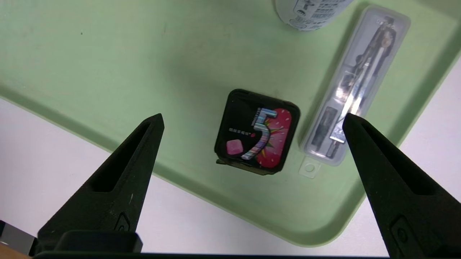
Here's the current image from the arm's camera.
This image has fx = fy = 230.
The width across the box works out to 0.041 m.
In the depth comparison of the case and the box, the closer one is the box.
